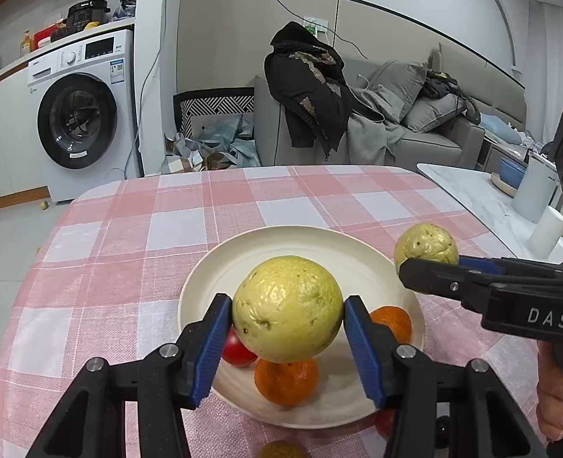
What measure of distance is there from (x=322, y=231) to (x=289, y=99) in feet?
2.578

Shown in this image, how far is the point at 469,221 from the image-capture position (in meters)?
0.370

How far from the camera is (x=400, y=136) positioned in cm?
114.7

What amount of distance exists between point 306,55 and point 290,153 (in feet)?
1.460

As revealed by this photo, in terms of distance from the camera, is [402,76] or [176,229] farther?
[402,76]

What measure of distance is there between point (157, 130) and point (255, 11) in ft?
3.308

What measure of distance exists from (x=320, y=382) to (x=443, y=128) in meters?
1.804

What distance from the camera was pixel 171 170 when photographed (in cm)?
113.0

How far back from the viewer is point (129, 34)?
2.473ft

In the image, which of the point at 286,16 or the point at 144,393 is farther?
the point at 286,16

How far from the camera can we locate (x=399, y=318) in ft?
0.559

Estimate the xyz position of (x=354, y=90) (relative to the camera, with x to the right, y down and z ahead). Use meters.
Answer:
(0.375, -0.720, 1.193)

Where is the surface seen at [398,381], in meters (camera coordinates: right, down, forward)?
(0.035, 0.046, 0.064)

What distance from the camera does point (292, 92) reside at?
884 mm

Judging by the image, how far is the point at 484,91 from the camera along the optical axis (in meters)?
1.733

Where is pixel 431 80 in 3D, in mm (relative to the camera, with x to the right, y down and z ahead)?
(909, -910, 1213)

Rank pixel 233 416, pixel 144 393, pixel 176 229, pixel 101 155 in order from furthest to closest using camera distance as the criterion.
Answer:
pixel 101 155 > pixel 176 229 > pixel 233 416 > pixel 144 393

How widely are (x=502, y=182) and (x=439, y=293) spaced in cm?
107.1

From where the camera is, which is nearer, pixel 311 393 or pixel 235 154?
pixel 311 393

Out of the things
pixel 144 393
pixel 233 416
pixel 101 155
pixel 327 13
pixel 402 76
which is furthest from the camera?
pixel 327 13

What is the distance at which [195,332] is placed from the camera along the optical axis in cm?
8.8

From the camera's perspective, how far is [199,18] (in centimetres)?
117.4

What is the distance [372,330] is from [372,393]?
0.087 feet
